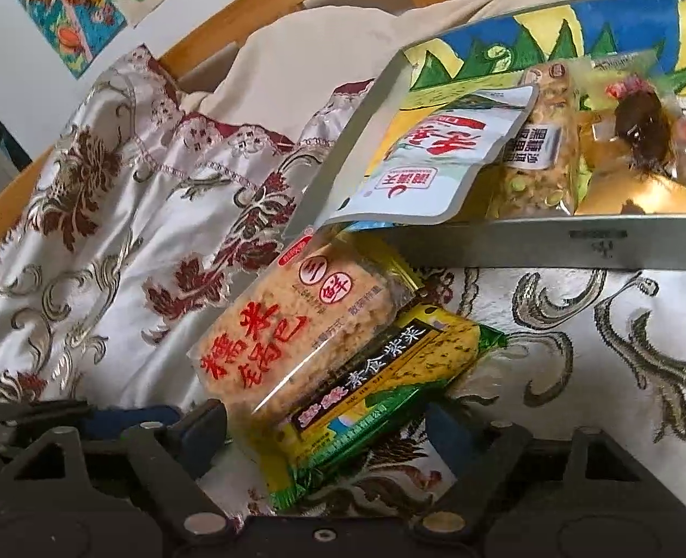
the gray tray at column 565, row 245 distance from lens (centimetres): 14.4
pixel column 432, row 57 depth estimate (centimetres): 33.6
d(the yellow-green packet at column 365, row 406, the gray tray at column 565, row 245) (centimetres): 10.0
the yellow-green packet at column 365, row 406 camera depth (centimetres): 14.6
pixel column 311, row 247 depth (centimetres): 19.7
